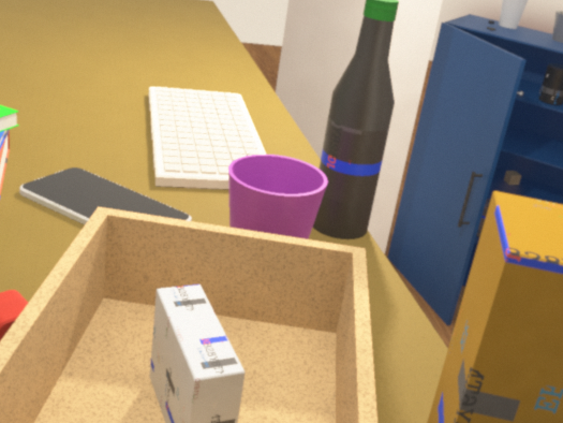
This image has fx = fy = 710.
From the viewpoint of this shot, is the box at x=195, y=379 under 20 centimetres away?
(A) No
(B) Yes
A
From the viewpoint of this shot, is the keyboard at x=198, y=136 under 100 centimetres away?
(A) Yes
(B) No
A
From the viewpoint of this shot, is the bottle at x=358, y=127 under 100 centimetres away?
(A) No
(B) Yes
B
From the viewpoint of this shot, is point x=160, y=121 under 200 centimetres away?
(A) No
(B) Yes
B
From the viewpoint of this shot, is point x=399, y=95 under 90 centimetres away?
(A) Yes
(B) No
B
